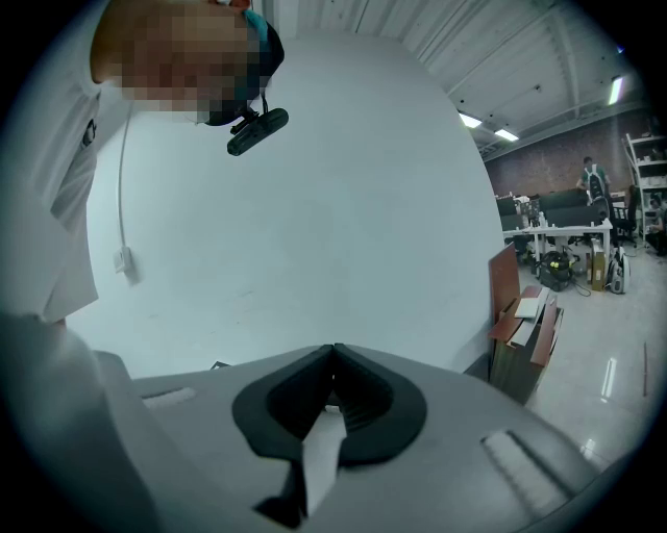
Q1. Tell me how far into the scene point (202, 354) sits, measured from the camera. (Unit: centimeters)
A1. 44.6cm

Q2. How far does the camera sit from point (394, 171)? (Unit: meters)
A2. 0.548m

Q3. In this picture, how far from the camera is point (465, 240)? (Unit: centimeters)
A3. 64.9cm

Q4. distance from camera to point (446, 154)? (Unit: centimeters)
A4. 60.3cm

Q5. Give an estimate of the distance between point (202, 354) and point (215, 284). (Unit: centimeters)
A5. 29.4cm

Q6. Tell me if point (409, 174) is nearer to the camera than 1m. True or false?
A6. true

